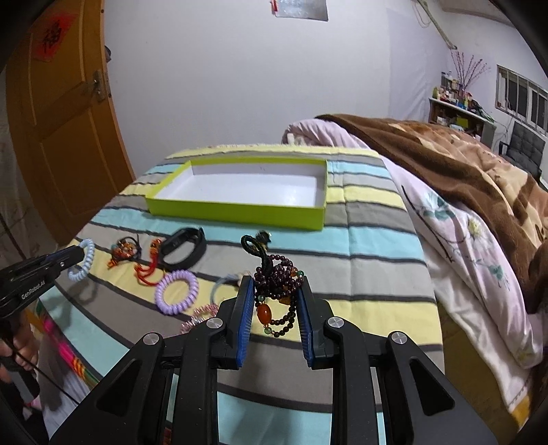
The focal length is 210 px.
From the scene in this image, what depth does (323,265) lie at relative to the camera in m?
0.21

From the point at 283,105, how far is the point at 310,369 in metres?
1.48

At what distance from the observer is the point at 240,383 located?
12.8cm

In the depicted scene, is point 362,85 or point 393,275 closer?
point 393,275

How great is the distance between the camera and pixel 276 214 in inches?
9.98

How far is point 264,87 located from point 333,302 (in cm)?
140.1

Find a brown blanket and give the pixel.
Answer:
(462, 164)

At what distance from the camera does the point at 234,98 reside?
3.789ft

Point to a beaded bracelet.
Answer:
[277, 284]

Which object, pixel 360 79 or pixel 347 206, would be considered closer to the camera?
pixel 347 206

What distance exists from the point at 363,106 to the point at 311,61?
57.5 centimetres

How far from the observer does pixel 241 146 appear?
52.5 centimetres

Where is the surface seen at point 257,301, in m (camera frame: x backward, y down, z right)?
(-0.116, 0.041, -0.009)

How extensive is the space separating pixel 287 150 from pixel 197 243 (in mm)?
333

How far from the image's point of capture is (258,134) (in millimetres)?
1355

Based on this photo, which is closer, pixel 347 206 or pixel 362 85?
pixel 347 206

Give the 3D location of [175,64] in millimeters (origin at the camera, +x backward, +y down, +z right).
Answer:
(-896, -1022, -596)

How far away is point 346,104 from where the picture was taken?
1343mm

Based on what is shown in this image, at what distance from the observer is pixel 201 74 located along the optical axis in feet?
3.25
